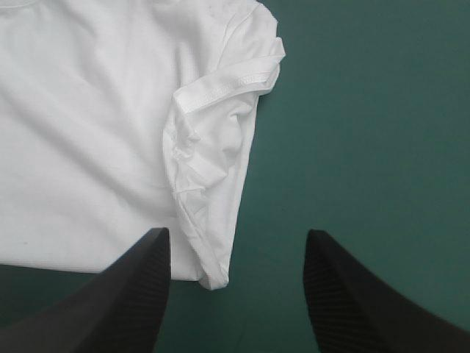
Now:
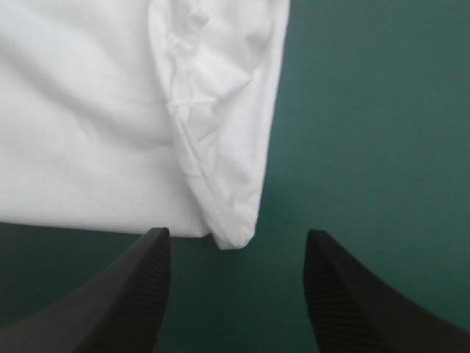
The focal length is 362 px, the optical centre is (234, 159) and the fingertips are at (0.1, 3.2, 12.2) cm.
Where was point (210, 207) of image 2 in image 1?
[205, 257]
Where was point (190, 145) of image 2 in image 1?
[189, 217]
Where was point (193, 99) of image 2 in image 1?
[189, 188]
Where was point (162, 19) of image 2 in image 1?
[171, 138]
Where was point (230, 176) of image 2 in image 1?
[213, 241]
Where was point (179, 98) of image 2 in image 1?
[180, 188]
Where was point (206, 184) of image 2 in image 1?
[202, 242]
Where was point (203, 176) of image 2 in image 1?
[199, 237]
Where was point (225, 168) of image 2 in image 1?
[210, 235]
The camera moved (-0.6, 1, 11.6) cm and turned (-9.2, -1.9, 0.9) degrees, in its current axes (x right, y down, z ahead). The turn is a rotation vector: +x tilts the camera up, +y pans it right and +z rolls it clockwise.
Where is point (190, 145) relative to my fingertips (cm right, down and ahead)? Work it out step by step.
In image 1: (189, 217)
Lens distortion: small, but the shift is too small to rely on once the turn is undone
Depth by eye: about 21.4 cm
Right of the camera = (x - centre x) * depth / focal length = (190 - 234) * 21.4 / 362 = -2.6 cm
Down from the camera = (y - centre y) * depth / focal length = (145 - 159) * 21.4 / 362 = -0.8 cm
From the fingertips = (right, down, depth) - fingertips = (-2.6, -0.8, 21.4) - (0.1, 3.2, 12.2) = (-2.7, -4.0, 9.2) cm
Is that point where the fingertips would close? no
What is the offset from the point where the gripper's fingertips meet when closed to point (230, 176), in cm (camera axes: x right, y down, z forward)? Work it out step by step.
In image 1: (213, 241)
Lens distortion: small
Without the rotation = (213, 241) rotated by (9.2, 1.9, -0.9) degrees = (226, 182)
Parallax in y = 182 - 176 = 6 px, too small to triangulate
Depth by eye: about 21.7 cm
Right of the camera = (x - centre x) * depth / focal length = (230 - 234) * 21.7 / 362 = -0.2 cm
Down from the camera = (y - centre y) * depth / focal length = (176 - 159) * 21.7 / 362 = 1.0 cm
From the fingertips = (right, down, depth) - fingertips = (-0.2, 1.0, 21.7) - (0.1, 3.2, 12.2) = (-0.3, -2.2, 9.5) cm
Is that point where the fingertips would close? no
